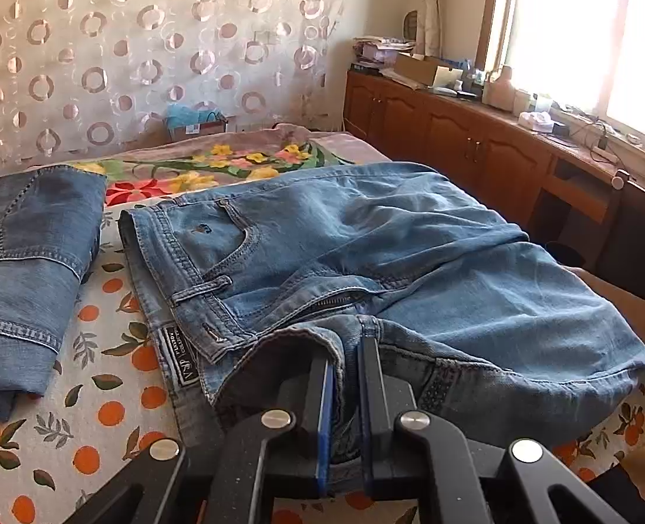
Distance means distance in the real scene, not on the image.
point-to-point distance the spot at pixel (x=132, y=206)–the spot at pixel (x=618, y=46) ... 1.928 m
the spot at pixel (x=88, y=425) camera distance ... 0.184 m
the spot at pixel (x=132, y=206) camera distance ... 0.398 m
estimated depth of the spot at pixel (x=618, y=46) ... 1.009 m
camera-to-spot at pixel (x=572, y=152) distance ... 1.054 m
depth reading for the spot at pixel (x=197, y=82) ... 1.741 m
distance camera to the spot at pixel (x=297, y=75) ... 1.946 m
